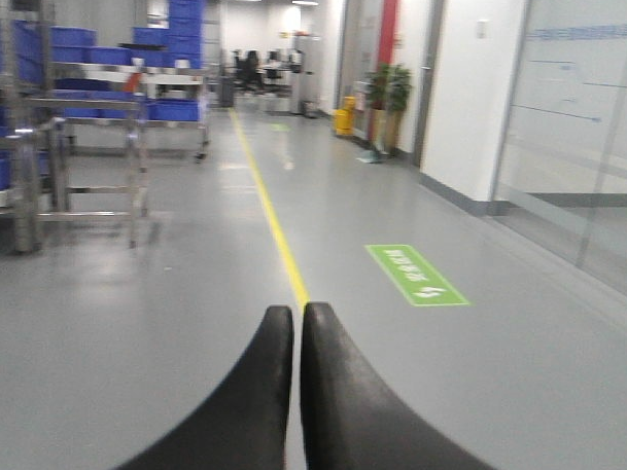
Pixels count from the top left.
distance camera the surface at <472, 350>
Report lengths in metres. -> Roughly 1.96 m from the viewpoint.
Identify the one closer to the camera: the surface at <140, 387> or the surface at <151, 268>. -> The surface at <140, 387> is in front.
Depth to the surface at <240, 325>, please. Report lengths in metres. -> The depth is 2.02 m.
